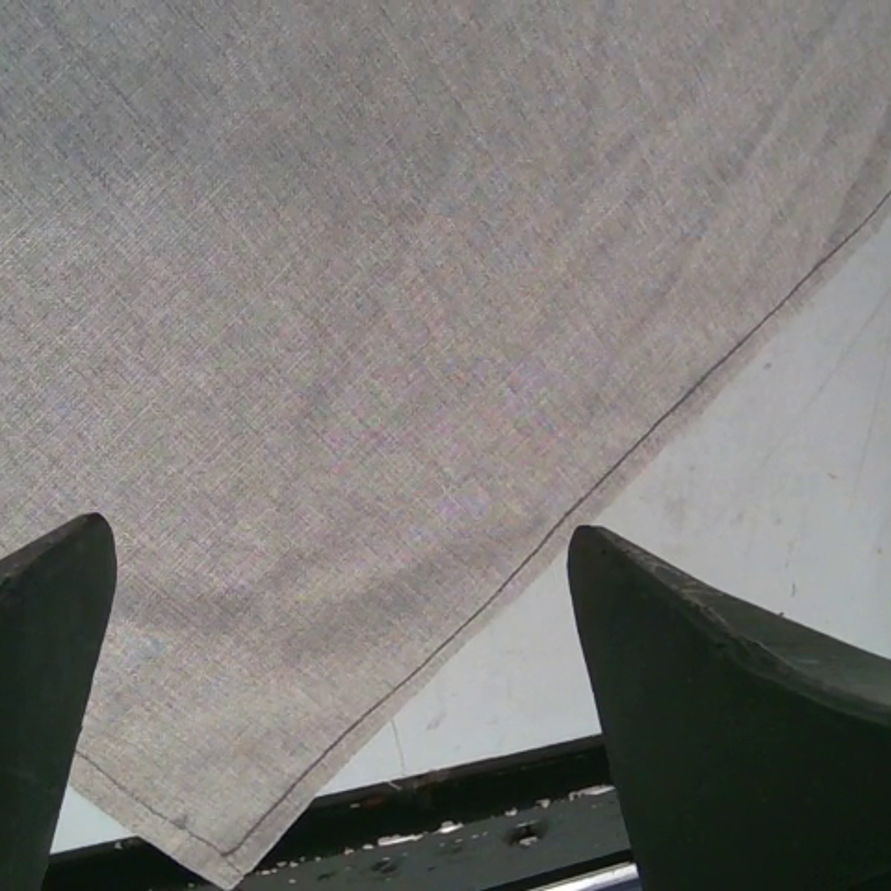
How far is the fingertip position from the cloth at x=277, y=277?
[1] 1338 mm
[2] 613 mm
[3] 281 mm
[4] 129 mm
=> [4]
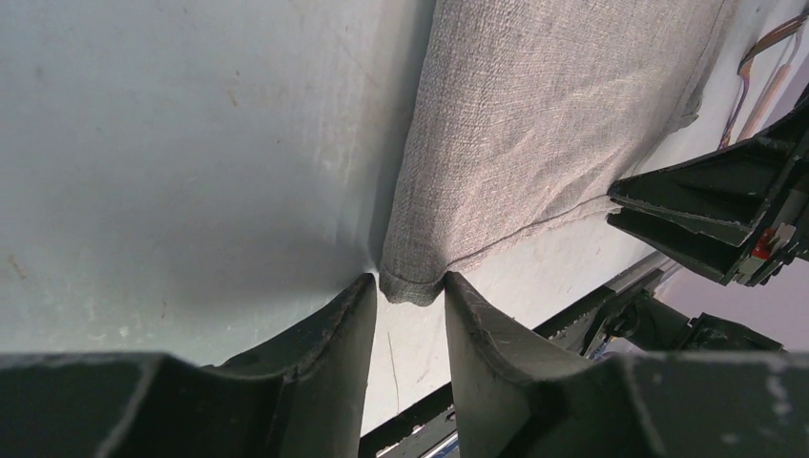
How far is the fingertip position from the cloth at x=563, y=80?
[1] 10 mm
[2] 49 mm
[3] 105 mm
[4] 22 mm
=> [3]
